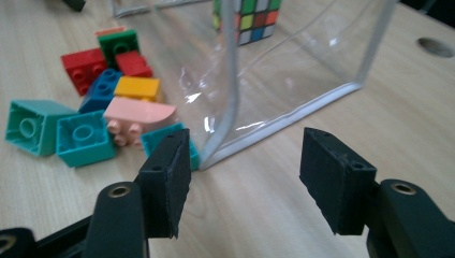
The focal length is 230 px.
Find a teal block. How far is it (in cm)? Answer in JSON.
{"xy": [35, 115], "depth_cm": 17.6}
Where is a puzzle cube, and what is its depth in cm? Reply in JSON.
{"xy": [257, 12], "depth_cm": 25.7}
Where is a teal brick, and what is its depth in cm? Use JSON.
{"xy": [150, 138], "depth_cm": 16.4}
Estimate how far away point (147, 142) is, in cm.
16.3
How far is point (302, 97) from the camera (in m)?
0.239
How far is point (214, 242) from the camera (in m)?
0.150
